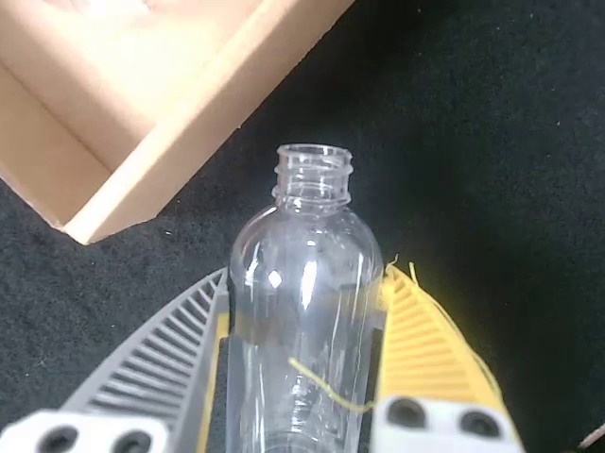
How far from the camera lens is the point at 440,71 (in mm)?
159

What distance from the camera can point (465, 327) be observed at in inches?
6.65

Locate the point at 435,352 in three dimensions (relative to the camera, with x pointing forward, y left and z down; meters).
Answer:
(0.095, -0.032, 0.029)

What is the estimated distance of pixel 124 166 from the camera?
0.399 ft

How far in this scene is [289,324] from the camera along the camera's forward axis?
11.3 cm

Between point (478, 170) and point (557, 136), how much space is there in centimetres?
2.9

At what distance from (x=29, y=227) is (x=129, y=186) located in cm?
9.3

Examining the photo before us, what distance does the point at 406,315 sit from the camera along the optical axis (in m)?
0.109

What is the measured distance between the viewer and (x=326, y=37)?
16.3 cm

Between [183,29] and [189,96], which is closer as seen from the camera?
[189,96]

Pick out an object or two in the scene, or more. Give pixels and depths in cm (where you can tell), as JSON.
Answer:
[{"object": "clear bottle", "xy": [307, 227]}, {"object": "cardboard box", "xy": [181, 142], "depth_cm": 12.5}]

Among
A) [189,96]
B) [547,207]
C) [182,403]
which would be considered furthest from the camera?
[547,207]

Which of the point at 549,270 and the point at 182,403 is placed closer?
the point at 182,403

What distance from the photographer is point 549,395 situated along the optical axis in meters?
0.169

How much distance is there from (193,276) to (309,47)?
0.101 meters

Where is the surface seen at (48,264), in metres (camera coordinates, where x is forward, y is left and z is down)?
(0.186, 0.105, 0.019)

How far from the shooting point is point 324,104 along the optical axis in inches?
6.51

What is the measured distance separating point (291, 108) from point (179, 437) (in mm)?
124
